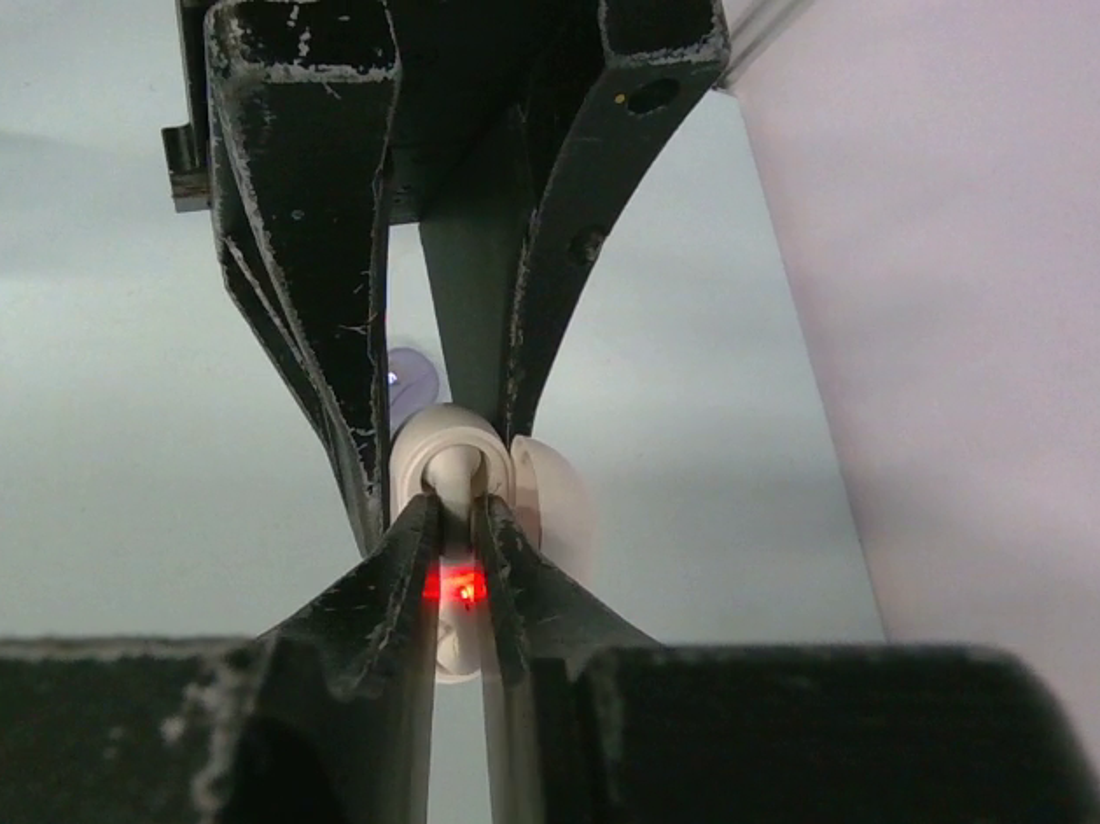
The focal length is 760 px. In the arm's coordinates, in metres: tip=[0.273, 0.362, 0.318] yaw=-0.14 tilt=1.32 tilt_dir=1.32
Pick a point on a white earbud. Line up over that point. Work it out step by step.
White earbud: pixel (457, 471)
Where the gripper would land: (222, 661)
Offset right in the image ≈ -0.002 m
Offset up in the image ≈ 0.006 m
Image right, in the arm's axes = (cos(yaw), sin(yaw)) = (cos(-0.14), sin(-0.14)) = (0.990, -0.140)
Image up, in the arm's axes = (-sin(yaw), cos(yaw)) = (0.140, 0.990)
Move = offset right · image right + offset up · image up = -0.002 · (0.990, -0.140) + 0.006 · (0.140, 0.990) = (-0.001, 0.006) m
Target = tip + move = (0.273, 0.362) + (-0.001, 0.006) = (0.272, 0.368) m
Length of the move = √((-0.001)² + 0.006²) = 0.006 m
Lined up before moving (within 0.02 m)? 0.006 < 0.02, so yes
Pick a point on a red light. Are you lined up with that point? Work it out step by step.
Red light: pixel (460, 588)
Where the gripper would land: (222, 661)
Offset right in the image ≈ 0.003 m
Offset up in the image ≈ -0.015 m, after correcting for the viewing angle (in raw pixels, the point is above the landing spot)
Image right, in the arm's axes = (cos(yaw), sin(yaw)) = (cos(-0.14), sin(-0.14)) = (0.990, -0.140)
Image up, in the arm's axes = (-sin(yaw), cos(yaw)) = (0.140, 0.990)
Move = offset right · image right + offset up · image up = 0.003 · (0.990, -0.140) + (-0.015) · (0.140, 0.990) = (0.001, -0.015) m
Target = tip + move = (0.273, 0.362) + (0.001, -0.015) = (0.274, 0.347) m
Length of the move = √(0.001² + (-0.015)²) = 0.015 m
Lined up (within 0.02 m)? 0.015 < 0.02, so yes
